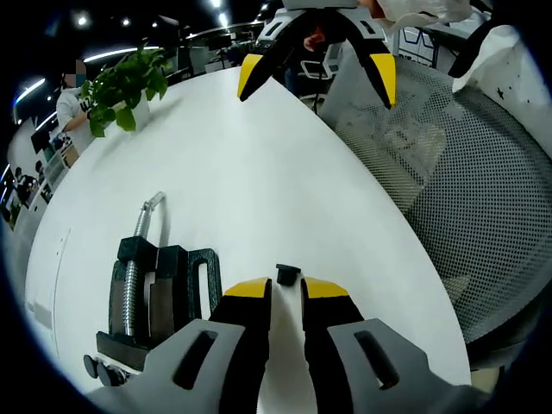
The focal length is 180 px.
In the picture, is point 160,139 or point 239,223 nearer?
point 239,223

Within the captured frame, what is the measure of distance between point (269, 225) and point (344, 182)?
0.100 m

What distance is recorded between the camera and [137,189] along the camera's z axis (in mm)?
224

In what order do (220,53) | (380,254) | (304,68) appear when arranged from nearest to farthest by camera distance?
(380,254) → (304,68) → (220,53)

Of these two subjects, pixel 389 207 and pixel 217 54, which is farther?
pixel 217 54

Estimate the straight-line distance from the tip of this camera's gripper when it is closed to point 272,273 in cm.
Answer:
2.5

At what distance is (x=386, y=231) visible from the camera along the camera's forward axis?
0.154 metres

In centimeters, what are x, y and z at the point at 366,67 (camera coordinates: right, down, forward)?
(7.4, -12.0, 11.8)

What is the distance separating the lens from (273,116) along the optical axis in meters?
0.344

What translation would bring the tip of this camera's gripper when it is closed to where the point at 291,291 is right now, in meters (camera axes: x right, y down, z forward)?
(0.002, 0.010, 0.010)

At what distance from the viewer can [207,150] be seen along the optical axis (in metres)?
0.272

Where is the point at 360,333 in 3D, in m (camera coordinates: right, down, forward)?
(0.030, 0.051, 0.053)

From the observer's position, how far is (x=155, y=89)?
426mm

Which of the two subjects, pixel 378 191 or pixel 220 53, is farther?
pixel 220 53

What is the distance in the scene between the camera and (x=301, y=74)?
2.026m

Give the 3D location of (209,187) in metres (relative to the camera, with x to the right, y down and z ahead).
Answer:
(-0.091, -0.017, 0.210)

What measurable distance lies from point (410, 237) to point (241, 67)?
23.0cm

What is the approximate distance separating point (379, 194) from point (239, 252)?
15.9 cm

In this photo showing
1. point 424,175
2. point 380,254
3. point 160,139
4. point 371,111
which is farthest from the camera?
point 160,139

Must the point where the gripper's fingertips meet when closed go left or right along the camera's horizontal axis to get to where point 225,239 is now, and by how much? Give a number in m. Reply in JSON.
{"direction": "left", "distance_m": 0.057}

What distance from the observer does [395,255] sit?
0.446 feet

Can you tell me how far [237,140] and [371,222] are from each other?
236 mm

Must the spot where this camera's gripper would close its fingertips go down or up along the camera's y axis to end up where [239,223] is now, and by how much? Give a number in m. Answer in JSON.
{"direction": "up", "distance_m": 0.037}

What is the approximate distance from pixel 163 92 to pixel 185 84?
92.9 centimetres

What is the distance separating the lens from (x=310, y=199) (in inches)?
7.35

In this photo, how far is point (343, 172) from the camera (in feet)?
0.703

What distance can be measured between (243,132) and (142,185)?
0.197 meters
